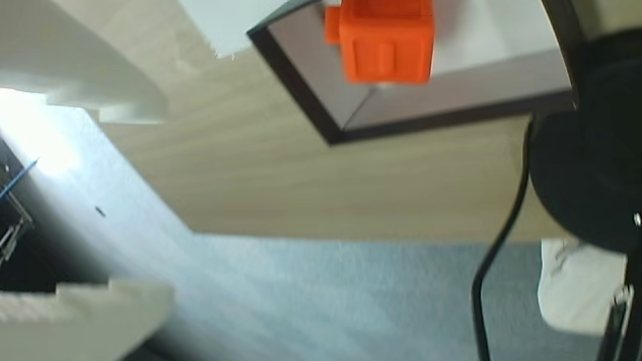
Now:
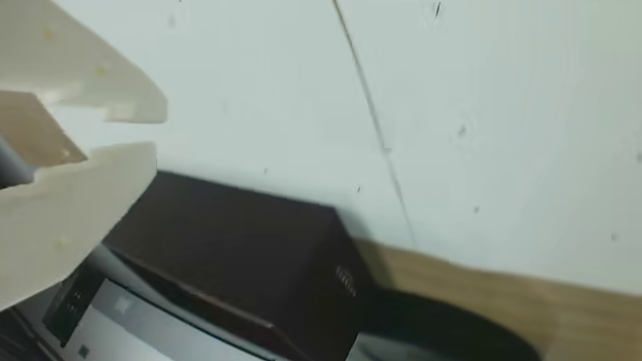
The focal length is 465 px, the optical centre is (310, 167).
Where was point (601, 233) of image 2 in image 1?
out of view
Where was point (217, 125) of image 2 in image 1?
out of view
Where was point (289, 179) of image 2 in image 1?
out of view
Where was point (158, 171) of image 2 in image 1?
out of view
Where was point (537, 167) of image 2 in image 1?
out of view
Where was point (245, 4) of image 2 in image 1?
out of view
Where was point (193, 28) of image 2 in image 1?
out of view
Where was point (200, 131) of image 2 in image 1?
out of view
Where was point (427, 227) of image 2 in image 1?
out of view
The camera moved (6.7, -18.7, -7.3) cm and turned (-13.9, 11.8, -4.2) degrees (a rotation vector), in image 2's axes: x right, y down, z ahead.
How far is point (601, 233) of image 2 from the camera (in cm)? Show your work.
In image 1: out of view, so can't triangulate
Depth by eye ≈ 14.4 cm
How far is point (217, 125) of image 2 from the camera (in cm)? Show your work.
In image 1: out of view, so can't triangulate
Depth by eye ≈ 21.7 cm
